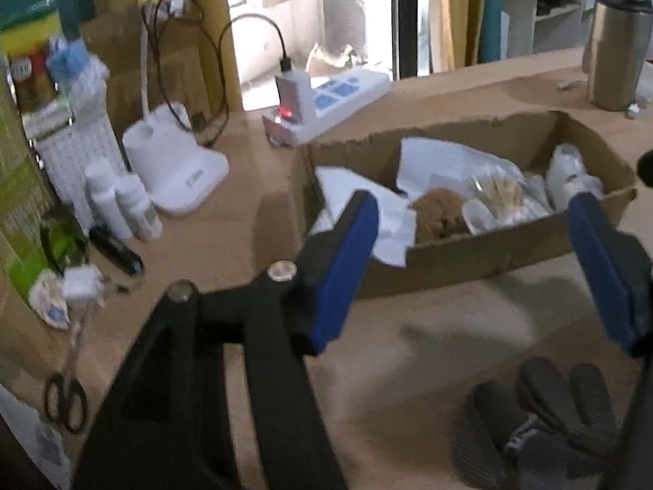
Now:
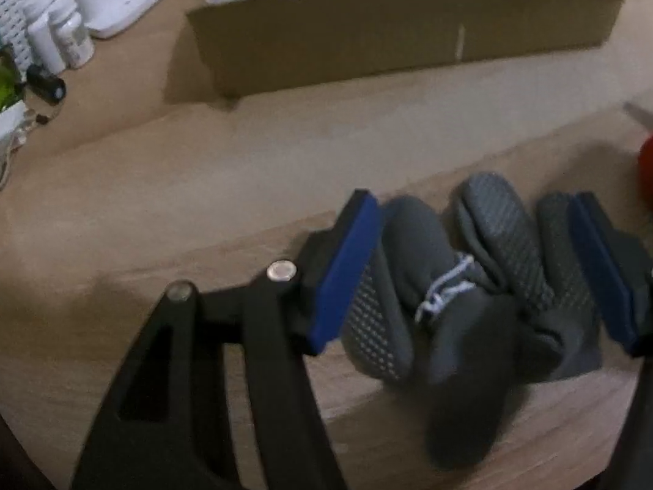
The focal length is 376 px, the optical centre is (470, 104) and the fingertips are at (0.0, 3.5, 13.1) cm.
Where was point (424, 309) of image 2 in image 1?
[509, 446]
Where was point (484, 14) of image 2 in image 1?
[525, 242]
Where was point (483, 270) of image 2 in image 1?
[543, 421]
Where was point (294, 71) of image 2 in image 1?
[382, 290]
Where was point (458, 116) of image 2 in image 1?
[511, 316]
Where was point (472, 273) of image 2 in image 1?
[537, 424]
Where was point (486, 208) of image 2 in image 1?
[538, 380]
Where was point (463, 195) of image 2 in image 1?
[521, 374]
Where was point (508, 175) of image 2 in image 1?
[550, 356]
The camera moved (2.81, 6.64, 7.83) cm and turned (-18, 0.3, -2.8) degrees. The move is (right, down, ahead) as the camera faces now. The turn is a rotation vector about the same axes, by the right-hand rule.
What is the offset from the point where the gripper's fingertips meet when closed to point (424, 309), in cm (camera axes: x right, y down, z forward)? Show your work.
Same point in image 1: (509, 446)
Lens distortion: too large to triangulate
Depth by eye ≈ 11.2 cm
Right of the camera ≈ -1.5 cm
Down from the camera ≈ 6.9 cm
From the fingertips = (right, down, depth) - fingertips = (-1.5, 6.9, 11.2) - (0.0, 3.5, 13.1) = (-1.5, 3.4, -1.9) cm
Between the fingers? no
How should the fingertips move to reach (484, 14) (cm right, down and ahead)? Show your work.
Same point in image 1: (525, 242)
Lens distortion: too large to triangulate
Depth by eye ≈ 19.8 cm
Right of the camera = (x - centre x) · depth / focal length = (484 - 470) · 19.8 / 376 = 0.7 cm
Down from the camera = (y - centre y) · depth / focal length = (14 - 104) · 19.8 / 376 = -4.7 cm
From the fingertips = (right, down, depth) - fingertips = (0.7, -4.7, 19.8) - (0.0, 3.5, 13.1) = (0.7, -8.2, 6.7) cm
Between the fingers? no
